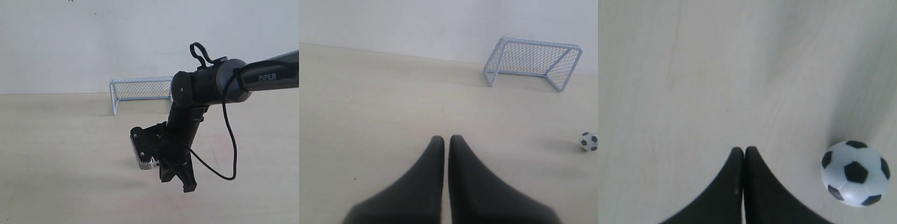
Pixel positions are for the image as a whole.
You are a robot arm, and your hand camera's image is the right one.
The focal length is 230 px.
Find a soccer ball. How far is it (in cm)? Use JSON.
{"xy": [855, 173], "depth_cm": 11.9}
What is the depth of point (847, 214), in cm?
15.7
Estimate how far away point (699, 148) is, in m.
0.143
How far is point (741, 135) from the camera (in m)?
0.144
